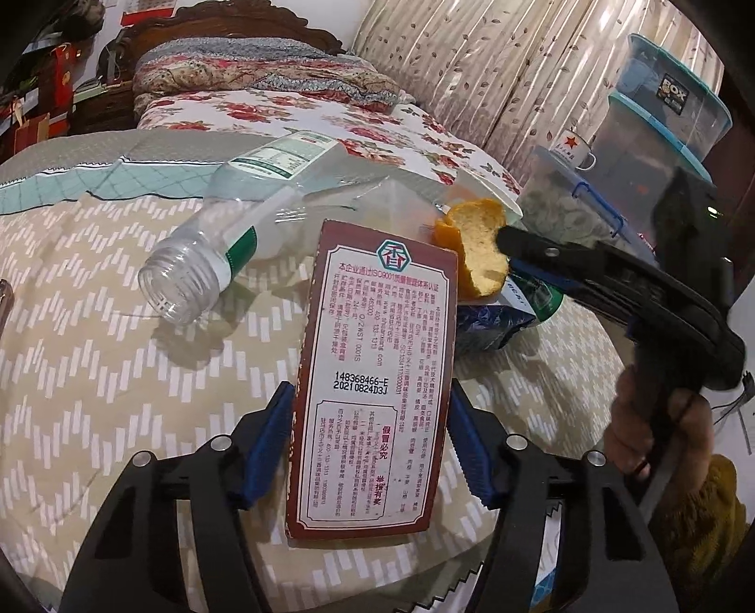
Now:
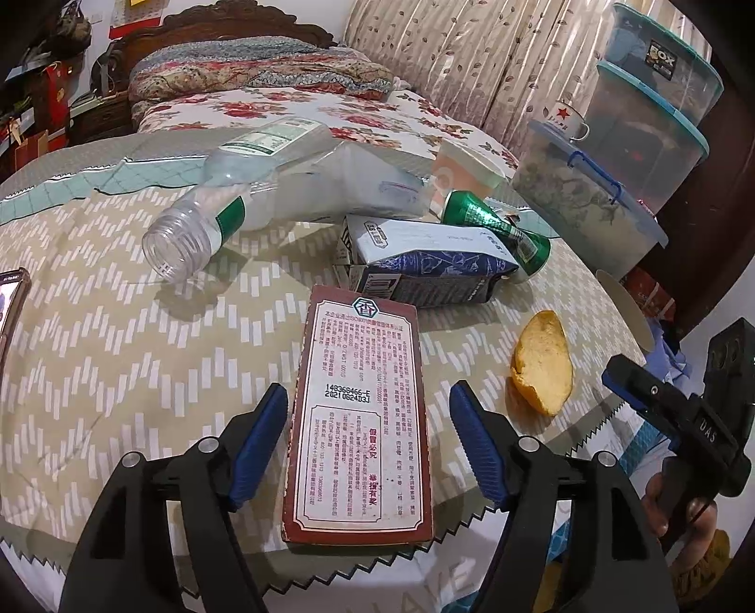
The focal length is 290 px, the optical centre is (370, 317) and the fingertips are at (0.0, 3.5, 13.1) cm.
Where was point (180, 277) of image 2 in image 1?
[182, 318]
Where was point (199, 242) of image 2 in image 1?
[205, 279]
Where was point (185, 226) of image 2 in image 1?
[189, 260]
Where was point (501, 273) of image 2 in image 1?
[520, 325]
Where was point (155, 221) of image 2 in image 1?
[155, 251]
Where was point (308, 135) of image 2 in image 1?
[326, 154]
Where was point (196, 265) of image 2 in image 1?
[202, 306]
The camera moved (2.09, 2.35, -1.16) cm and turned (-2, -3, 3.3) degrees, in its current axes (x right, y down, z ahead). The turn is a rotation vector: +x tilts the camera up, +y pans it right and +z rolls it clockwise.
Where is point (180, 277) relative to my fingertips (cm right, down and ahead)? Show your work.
In image 1: (182, 318)
Lens distortion: too large to triangulate
Depth: about 13.1 cm
Right of the camera: about -10.2 cm
Down from the camera: about -2.1 cm
Offset = (right, down, depth) - fingertips = (-10.2, -2.1, 13.1) - (0.0, 3.5, 13.1) = (-10.2, -5.6, 0.0) cm
Would closing now pinch that exact spot? no
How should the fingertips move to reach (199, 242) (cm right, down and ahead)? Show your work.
In image 1: (205, 279)
Lens distortion: too large to triangulate
Depth: about 12.7 cm
Right of the camera: about -8.7 cm
Down from the camera: about -3.9 cm
Offset = (right, down, depth) - fingertips = (-8.7, -3.9, 12.7) - (0.0, 3.5, 13.1) = (-8.7, -7.4, -0.4) cm
Would closing now pinch that exact spot? no
